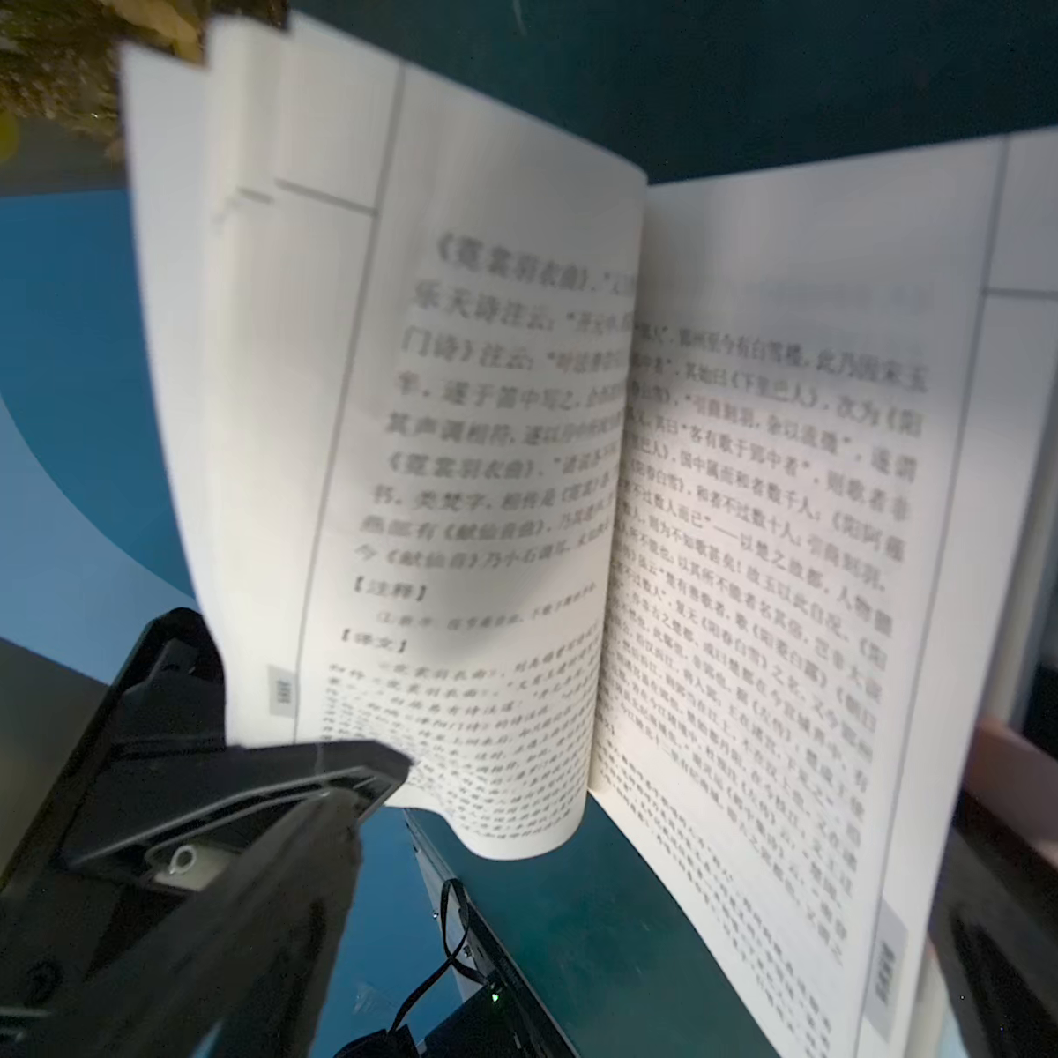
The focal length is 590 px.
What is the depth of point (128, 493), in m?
0.57
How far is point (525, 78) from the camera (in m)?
0.14
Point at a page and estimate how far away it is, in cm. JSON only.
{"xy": [851, 321], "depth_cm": 9.1}
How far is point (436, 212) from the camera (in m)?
0.07
